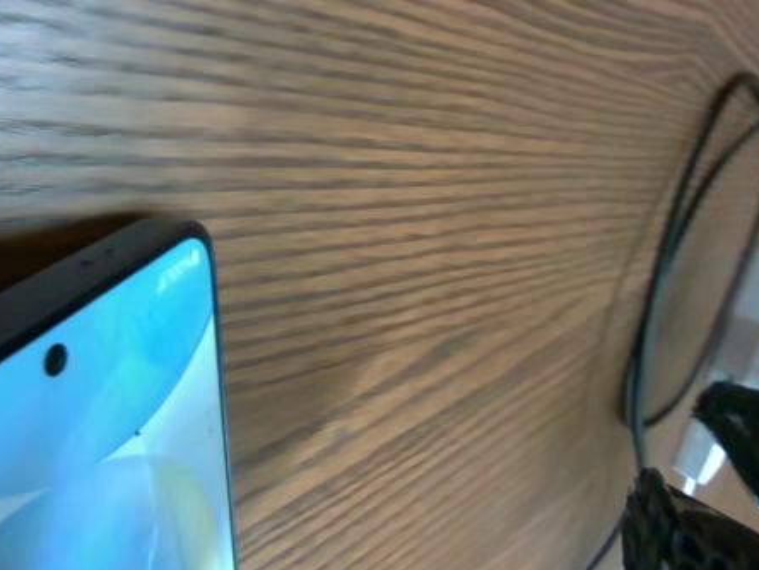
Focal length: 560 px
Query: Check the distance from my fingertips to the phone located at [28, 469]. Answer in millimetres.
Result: 52
